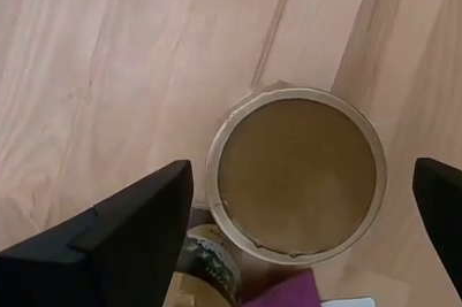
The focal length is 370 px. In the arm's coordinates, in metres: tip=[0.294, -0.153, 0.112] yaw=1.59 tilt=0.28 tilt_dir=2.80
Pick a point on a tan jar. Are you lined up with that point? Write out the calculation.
Tan jar: pixel (296, 171)
Where the gripper would land: (291, 171)
Offset right in the picture ≈ 0.002 m
Offset up in the picture ≈ 0.000 m
Picture right, in the arm's axes = (cos(yaw), sin(yaw)) = (cos(1.59), sin(1.59)) = (-0.019, 1.000)
Picture up, in the arm's axes = (-sin(yaw), cos(yaw)) = (-1.000, -0.019)
Move = offset right · picture right + offset up · picture up = 0.002 · (-0.019, 1.000) + 0.000 · (-1.000, -0.019) = (0.000, 0.002) m
Goal = tip + move = (0.294, -0.153) + (0.000, 0.002) = (0.294, -0.151) m
Distance to move = √(0.000² + 0.002²) = 0.002 m
Lined up (within 0.02 m)? 0.002 < 0.02, so yes
